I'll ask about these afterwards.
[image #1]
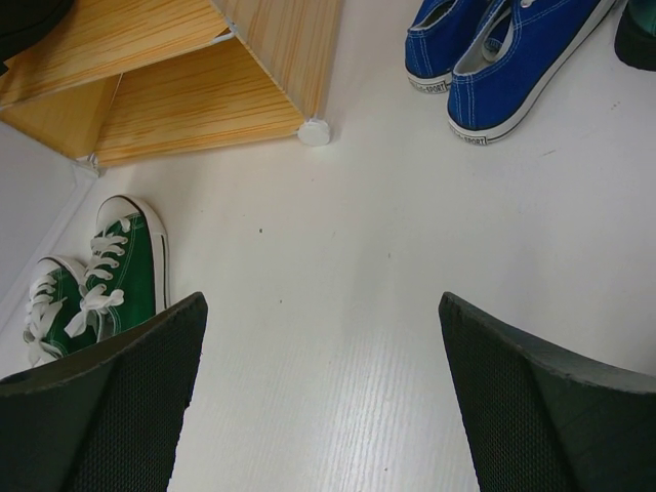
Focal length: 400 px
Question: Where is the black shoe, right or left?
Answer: left

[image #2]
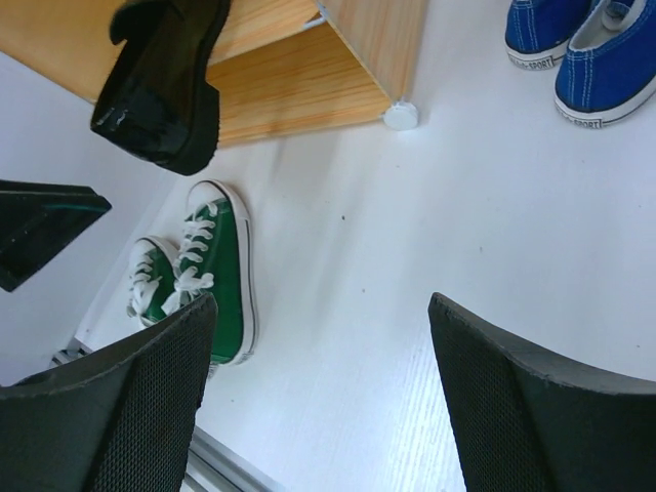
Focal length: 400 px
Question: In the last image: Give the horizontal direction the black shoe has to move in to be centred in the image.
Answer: right

